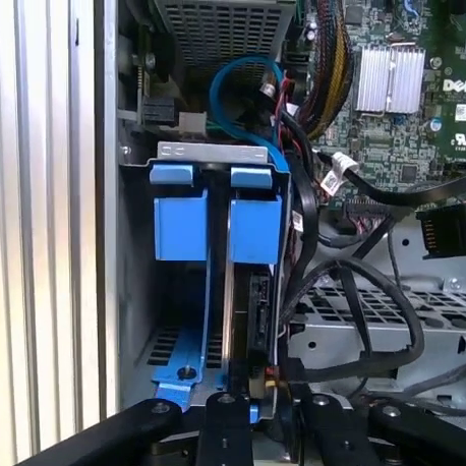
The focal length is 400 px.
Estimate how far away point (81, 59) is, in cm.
30.0
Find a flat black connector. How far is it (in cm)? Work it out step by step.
Location: (450, 232)
Edges: (446, 206), (454, 257)
Size in pixels = √((454 - 446)² + (257 - 206)²) = 52 px
True size ≈ 1.4 cm
Distance = focal length × true size / size in pixels = 400 × 1.4 / 52 = 10.8 cm
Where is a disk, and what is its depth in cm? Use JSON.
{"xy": [253, 234], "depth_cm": 16.5}
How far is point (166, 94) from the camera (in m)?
0.192
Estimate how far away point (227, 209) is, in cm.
17.2
